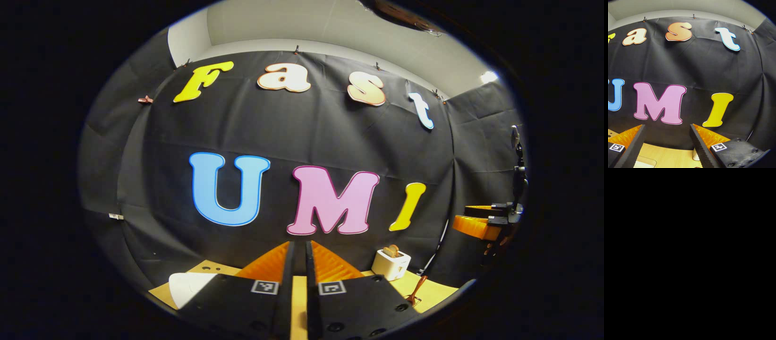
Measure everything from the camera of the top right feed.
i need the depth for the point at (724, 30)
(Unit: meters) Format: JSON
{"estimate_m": 0.714}

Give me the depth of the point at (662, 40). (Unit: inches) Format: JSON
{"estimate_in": 23.9}

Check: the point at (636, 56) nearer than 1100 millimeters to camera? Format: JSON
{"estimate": true}

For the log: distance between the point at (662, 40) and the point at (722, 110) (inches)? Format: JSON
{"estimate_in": 29.8}

